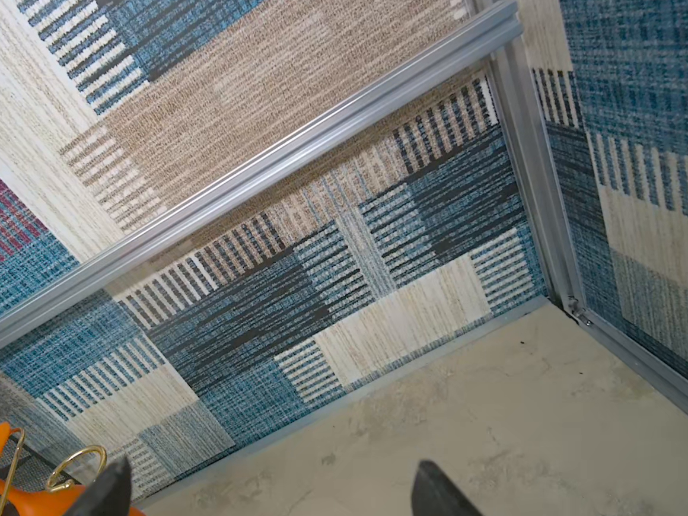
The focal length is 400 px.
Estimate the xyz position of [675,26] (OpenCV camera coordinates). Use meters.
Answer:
(0.222, -0.149, 0.324)

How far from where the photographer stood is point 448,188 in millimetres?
571

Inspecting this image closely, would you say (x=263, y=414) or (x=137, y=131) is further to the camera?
(x=263, y=414)

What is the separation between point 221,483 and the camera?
0.611 meters

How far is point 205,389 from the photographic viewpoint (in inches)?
24.34

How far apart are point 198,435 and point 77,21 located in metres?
0.584

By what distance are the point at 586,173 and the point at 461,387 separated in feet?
0.934

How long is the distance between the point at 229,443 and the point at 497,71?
64.5cm

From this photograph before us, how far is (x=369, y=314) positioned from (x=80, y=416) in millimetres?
492

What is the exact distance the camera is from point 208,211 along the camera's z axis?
42.1 centimetres

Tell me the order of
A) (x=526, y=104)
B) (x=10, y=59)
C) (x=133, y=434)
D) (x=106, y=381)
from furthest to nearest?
1. (x=133, y=434)
2. (x=106, y=381)
3. (x=526, y=104)
4. (x=10, y=59)

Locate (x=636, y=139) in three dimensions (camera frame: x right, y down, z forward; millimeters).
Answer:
(253, -98, 410)

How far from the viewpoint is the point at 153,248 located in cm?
42.2

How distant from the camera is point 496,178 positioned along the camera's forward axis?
1.902 ft

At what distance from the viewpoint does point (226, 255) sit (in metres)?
0.535

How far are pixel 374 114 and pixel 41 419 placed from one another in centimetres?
66.0

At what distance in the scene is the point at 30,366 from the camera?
1.731 ft

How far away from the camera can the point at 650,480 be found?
16.98 inches

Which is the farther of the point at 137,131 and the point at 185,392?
the point at 185,392

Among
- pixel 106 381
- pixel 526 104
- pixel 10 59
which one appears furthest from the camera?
pixel 106 381

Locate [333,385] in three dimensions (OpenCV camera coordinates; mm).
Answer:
(-23, 198, 667)

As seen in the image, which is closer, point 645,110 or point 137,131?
point 645,110

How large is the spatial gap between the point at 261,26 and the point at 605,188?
1.324 ft
